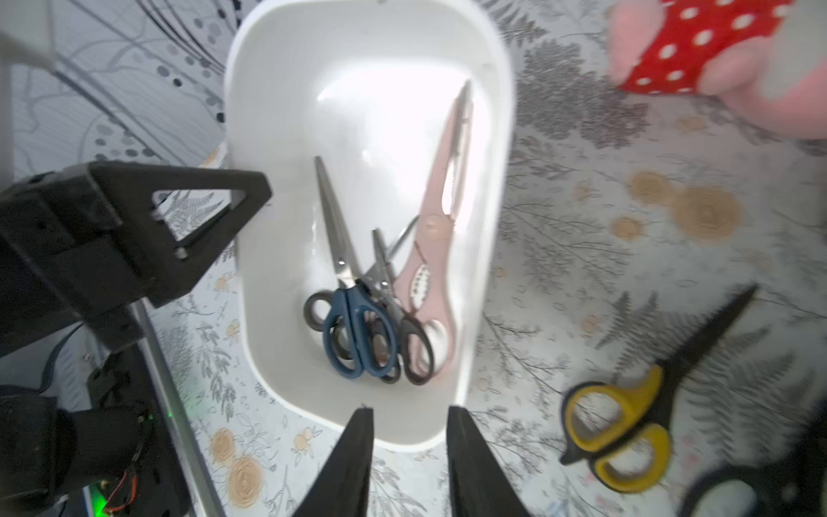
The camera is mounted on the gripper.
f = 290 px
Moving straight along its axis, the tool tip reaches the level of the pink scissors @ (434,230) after fourteen centimetres.
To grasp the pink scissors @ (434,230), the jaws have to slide right.
